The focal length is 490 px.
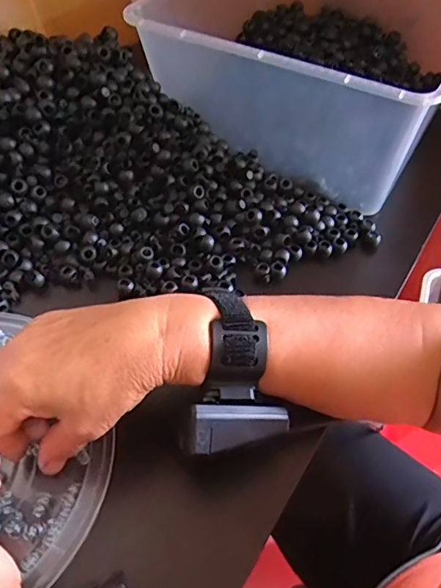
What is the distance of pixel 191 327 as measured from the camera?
0.294 metres

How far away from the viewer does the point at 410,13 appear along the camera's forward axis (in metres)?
0.600

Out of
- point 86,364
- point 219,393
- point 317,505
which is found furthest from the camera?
point 317,505

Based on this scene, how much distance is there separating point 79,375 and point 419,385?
0.704ft

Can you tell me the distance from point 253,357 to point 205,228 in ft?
0.634

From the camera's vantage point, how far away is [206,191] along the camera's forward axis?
0.476 metres

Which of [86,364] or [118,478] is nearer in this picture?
[86,364]

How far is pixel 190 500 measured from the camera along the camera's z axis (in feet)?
1.230

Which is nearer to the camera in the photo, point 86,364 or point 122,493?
point 86,364

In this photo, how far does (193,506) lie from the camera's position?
1.223ft

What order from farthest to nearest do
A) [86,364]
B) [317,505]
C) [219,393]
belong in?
[317,505] > [219,393] > [86,364]

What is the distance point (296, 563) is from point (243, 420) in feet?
1.184

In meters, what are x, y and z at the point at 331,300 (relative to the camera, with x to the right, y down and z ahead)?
(0.077, 0.005, 0.338)

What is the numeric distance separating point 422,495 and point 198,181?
0.377 m

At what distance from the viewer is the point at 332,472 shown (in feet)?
1.606

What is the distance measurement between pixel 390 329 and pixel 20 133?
0.371 metres

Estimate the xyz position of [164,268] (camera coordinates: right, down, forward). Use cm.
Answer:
(-4.9, -2.2, 43.5)

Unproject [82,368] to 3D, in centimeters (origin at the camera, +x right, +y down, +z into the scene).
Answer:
(-7.7, 4.2, 27.7)

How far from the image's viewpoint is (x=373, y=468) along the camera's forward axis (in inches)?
18.98

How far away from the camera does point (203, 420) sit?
293mm

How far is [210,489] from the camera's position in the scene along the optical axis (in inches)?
14.87

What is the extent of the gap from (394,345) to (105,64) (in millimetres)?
386

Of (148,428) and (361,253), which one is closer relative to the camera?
(148,428)
